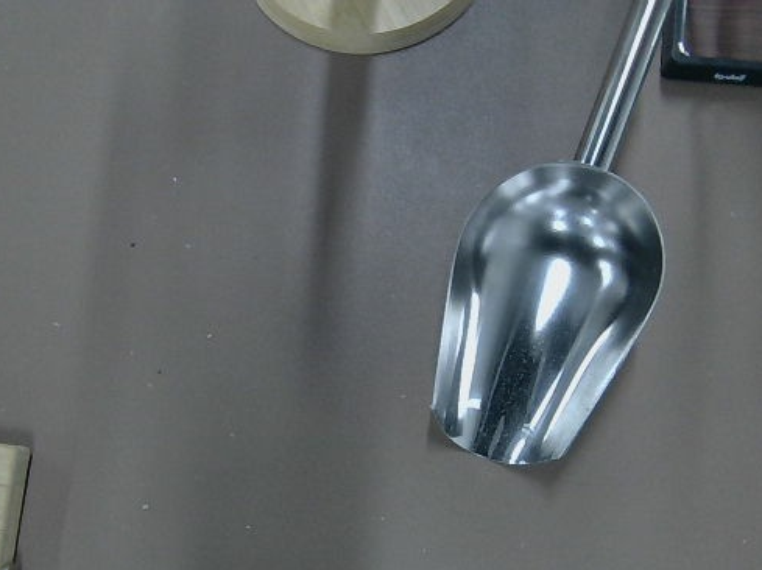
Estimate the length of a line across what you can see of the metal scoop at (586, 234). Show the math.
True size: about 8.9 cm
Endpoints: (493, 191), (663, 269)
Apparent size = sqrt((663 - 493)^2 + (269 - 191)^2) = 187 px
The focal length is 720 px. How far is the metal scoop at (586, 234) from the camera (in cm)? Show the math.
Distance from the camera = focal length * true size / apparent size = 720 * 8.9 / 187 = 34.3 cm
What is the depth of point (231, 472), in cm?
38.0
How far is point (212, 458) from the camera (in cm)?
38.2
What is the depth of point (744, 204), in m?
0.382
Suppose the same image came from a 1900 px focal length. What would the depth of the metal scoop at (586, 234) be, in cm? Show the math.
Distance from the camera = focal length * true size / apparent size = 1900 * 8.9 / 187 = 90.4 cm
